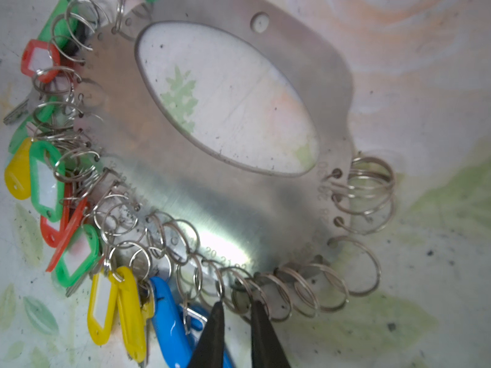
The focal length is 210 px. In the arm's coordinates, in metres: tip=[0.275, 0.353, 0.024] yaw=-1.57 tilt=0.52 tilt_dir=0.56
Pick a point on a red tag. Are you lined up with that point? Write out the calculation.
Red tag: pixel (74, 224)
Where the gripper would land: (241, 299)
Error right in the image ≈ -0.099 m
Error up in the image ≈ 0.034 m
Image right, in the arm's axes = (cos(yaw), sin(yaw)) = (cos(-1.57), sin(-1.57)) = (0.001, -1.000)
Image up, in the arm's axes = (-sin(yaw), cos(yaw)) = (1.000, 0.001)
Move = error right × image right + error up × image up = -0.099 × (0.001, -1.000) + 0.034 × (1.000, 0.001) = (0.034, 0.099) m
Target = tip + move = (0.275, 0.353) + (0.034, 0.099) = (0.309, 0.452) m
Distance to move = √(0.034² + 0.099²) = 0.105 m
Lined up (within 0.02 m)? 0.105 ≥ 0.02, so no
